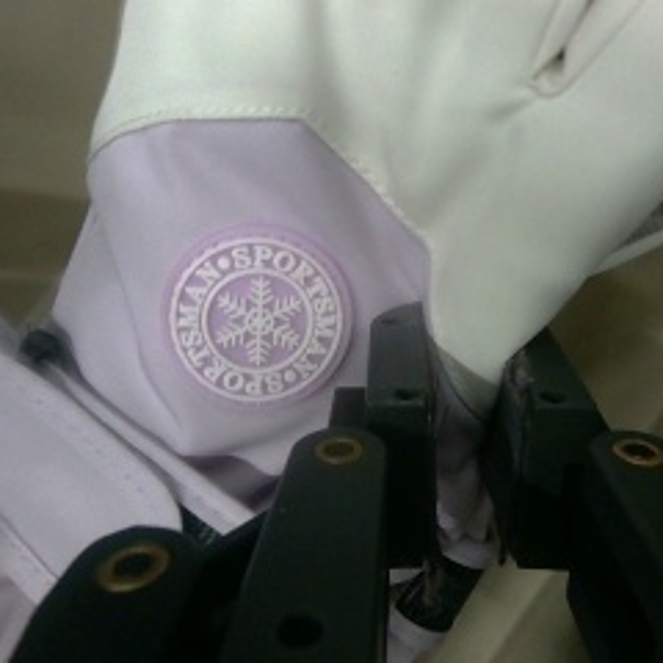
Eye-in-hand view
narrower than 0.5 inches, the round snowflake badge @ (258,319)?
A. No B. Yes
A. No
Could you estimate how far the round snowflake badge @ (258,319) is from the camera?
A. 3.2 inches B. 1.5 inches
A. 3.2 inches
